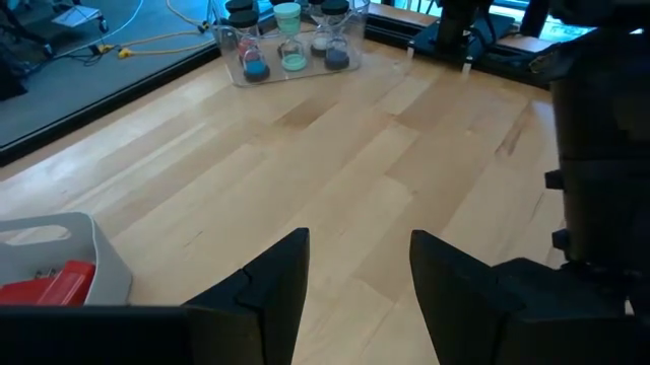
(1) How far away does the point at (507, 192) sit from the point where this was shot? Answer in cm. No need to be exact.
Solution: Estimated at 38 centimetres.
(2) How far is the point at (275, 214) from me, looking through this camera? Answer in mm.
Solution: Somewhere near 371 millimetres.
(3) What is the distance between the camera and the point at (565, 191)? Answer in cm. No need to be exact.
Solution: That's 20 centimetres.
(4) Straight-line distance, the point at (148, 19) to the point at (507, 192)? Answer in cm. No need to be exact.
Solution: 352 centimetres
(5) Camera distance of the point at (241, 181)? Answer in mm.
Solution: Its depth is about 409 millimetres.
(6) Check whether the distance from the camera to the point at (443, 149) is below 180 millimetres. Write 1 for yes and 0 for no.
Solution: 0
